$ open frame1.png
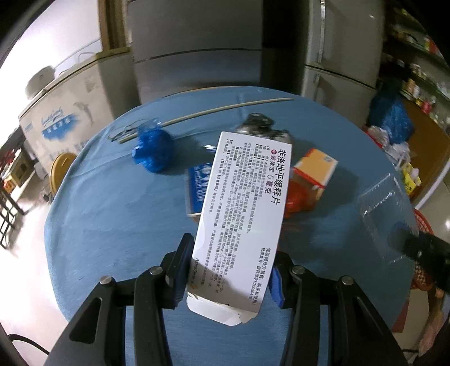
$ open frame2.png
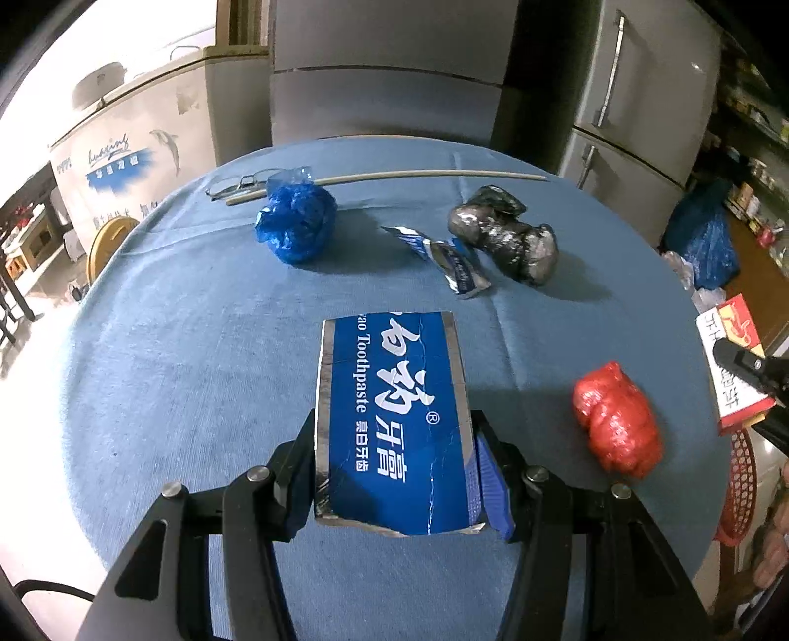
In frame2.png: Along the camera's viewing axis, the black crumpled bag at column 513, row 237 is 24.0 centimeters out.
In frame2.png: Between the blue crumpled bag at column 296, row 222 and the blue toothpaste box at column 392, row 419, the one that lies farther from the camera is the blue crumpled bag.
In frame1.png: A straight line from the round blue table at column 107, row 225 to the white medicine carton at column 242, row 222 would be 22.0 centimeters long.
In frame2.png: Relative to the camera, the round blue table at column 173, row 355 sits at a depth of 18.3 centimeters.
